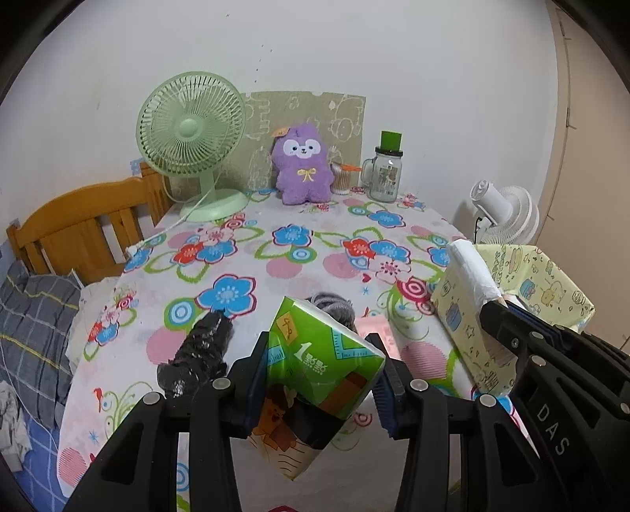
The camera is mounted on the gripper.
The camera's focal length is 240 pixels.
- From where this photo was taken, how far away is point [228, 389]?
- 72 mm
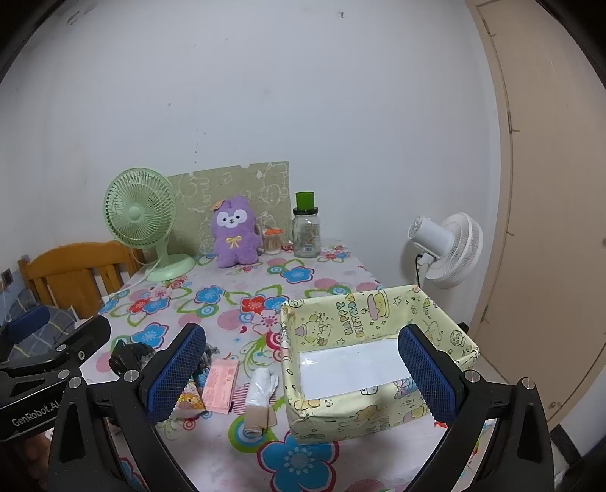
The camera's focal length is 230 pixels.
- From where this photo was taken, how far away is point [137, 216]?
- 468 mm
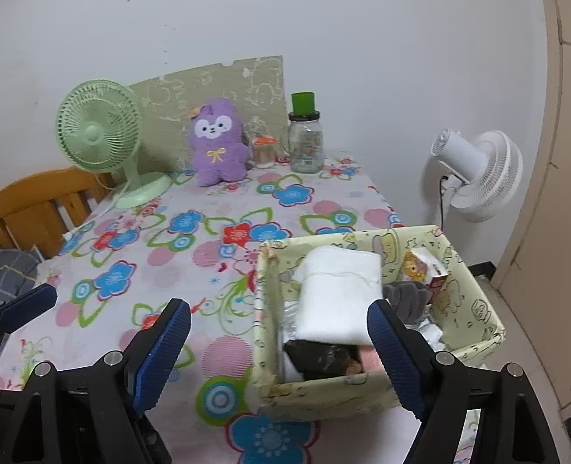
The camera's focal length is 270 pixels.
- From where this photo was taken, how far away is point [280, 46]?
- 569 mm
